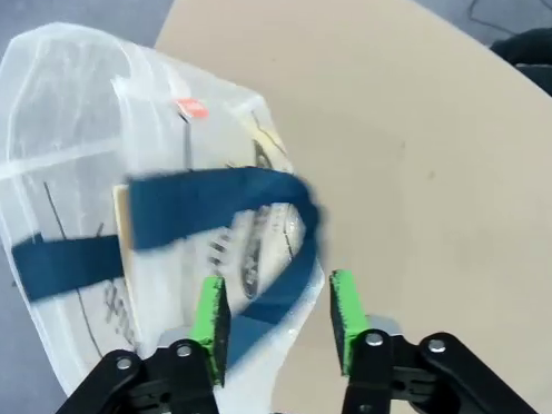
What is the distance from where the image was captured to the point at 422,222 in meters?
0.51

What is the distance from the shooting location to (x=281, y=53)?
0.43 m

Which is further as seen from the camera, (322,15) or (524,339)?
(524,339)

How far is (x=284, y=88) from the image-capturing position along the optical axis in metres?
0.45

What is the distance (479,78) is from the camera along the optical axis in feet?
1.54

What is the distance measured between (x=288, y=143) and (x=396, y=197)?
0.513 feet

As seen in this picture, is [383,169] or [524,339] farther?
[524,339]

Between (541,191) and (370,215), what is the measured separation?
0.960ft

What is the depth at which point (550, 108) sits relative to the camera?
1.622 feet

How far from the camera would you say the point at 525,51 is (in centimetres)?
105.5

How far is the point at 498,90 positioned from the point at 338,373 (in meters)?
0.46

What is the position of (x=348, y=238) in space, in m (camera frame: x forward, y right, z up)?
(0.504, 0.092, -0.040)

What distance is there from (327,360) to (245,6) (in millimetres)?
474

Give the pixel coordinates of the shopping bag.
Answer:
(66,131)

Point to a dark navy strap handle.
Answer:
(222, 210)

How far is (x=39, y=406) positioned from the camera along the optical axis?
5.033 feet

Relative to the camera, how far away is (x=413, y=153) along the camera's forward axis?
1.593ft

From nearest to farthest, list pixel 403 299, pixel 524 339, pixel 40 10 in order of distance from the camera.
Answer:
pixel 403 299, pixel 524 339, pixel 40 10

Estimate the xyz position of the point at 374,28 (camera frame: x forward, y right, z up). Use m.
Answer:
(0.438, 0.116, 0.212)
